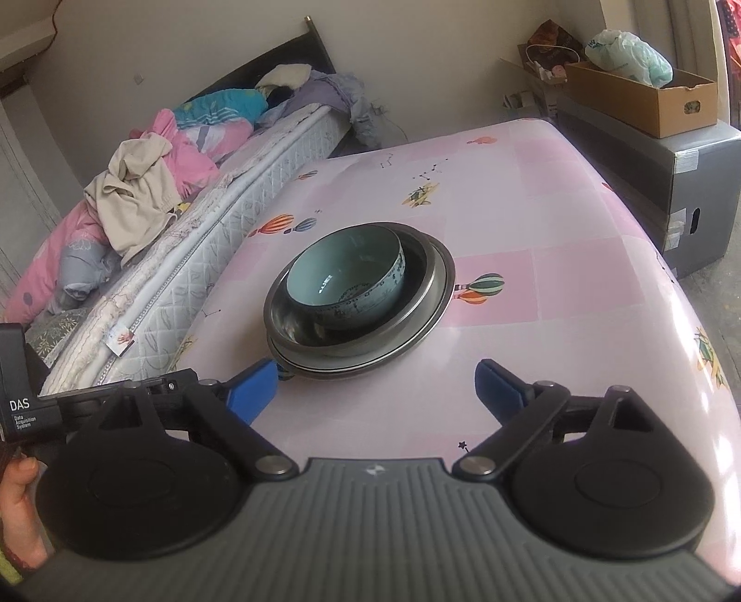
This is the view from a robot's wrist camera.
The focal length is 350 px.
Prompt: Along the viewing direction, how far away is the cardboard box at (611, 95)? A rough figure will do.
Response: 626 millimetres

Prompt: Give me the width of the teal ceramic bowl at (346, 281), please. A rough figure will do.
Response: 112 millimetres

Prompt: Distance from camera: which is greater, the quilted mattress at (160, 295) or the teal ceramic bowl at (346, 281)?
Response: the quilted mattress

